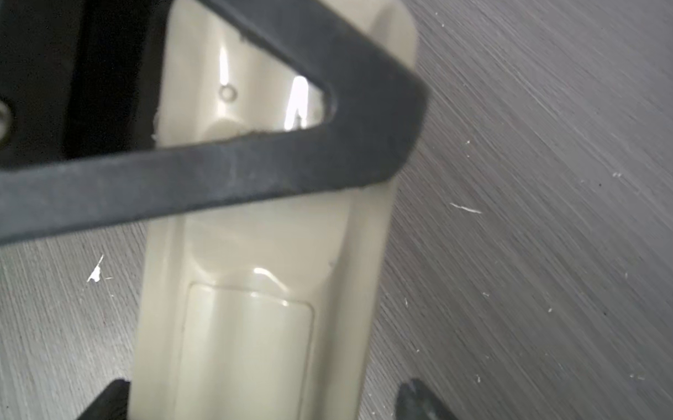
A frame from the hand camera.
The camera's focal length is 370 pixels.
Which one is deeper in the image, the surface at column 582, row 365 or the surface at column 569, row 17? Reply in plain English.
The surface at column 569, row 17 is the farther one.
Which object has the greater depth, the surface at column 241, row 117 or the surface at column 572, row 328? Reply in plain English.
The surface at column 572, row 328 lies farther out.
